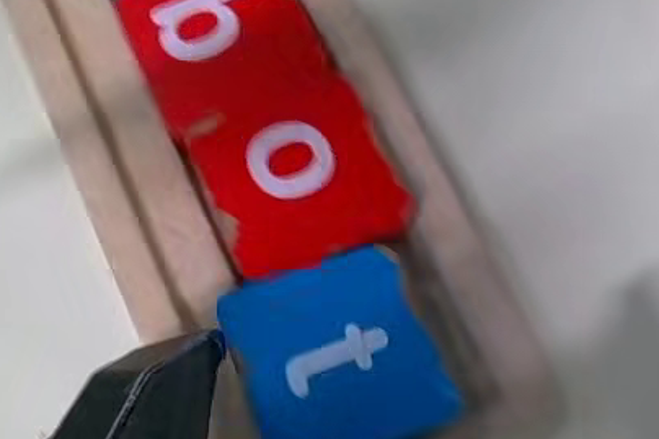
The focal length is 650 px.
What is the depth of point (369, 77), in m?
0.14
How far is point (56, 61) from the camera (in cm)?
13.3
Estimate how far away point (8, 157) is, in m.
0.14
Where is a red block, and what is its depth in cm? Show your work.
Location: (302, 188)
Edges: (214, 210), (377, 143)
Size in the image = √((377 - 214)² + (210 - 143)²) = 176 px
Physical size ≈ 3.2 cm
Distance from the camera = focal length × physical size / size in the image = 650 × 3.2 / 176 = 11.8 cm
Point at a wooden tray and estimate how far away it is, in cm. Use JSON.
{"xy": [154, 229], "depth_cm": 12.3}
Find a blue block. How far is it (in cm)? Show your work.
Location: (346, 377)
Edges: (248, 393), (424, 331)
Size in the image = √((424 - 248)² + (393 - 331)²) = 187 px
Physical size ≈ 2.9 cm
Distance from the camera = focal length × physical size / size in the image = 650 × 2.9 / 187 = 10.1 cm
